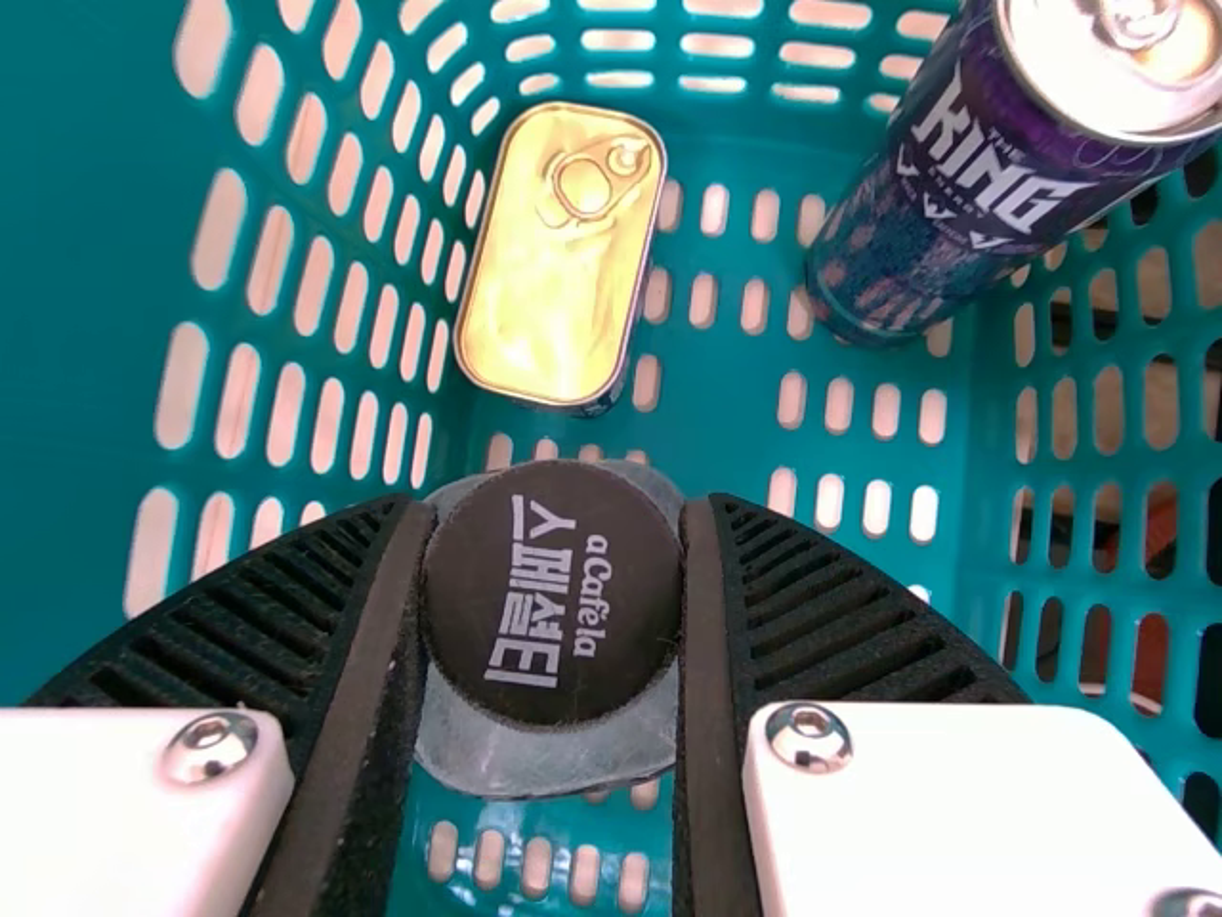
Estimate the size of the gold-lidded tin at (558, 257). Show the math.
Physical size ~ 10.4 cm
Opposite edges: (529, 401), (590, 107)
Size in pixels = sqrt((590 - 529)**2 + (401 - 107)**2) = 300 px
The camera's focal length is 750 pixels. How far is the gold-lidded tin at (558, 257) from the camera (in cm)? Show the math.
Distance = focal length * physical size / size in pixels = 750 * 10.4 / 300 = 26.0 cm
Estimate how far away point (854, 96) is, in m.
0.264
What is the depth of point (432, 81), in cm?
23.3
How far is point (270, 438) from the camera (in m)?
0.178
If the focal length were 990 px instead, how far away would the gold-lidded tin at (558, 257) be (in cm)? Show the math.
Distance = focal length * physical size / size in pixels = 990 * 10.4 / 300 = 34.3 cm
